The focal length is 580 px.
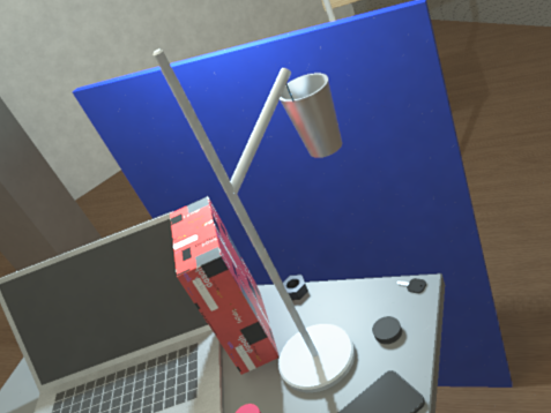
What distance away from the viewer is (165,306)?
98.1cm

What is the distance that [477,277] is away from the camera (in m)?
1.37

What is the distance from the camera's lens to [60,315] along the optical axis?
3.279ft

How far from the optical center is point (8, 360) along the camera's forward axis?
2.60m

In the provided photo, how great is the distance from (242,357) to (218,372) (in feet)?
0.18

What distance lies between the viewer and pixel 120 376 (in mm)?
970

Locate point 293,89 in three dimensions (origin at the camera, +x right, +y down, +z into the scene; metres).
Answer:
(0.026, -0.160, 0.786)

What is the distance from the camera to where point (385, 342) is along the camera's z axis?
83.0cm

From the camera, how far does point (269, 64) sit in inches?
45.41

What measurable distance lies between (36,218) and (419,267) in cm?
197.8

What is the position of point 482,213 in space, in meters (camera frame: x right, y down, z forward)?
(0.799, 0.029, 2.202)

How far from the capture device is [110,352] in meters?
1.00

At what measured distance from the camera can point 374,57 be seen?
42.58 inches

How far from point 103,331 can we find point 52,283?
119mm

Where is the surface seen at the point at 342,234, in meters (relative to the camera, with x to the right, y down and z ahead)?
(0.164, 0.069, 1.404)
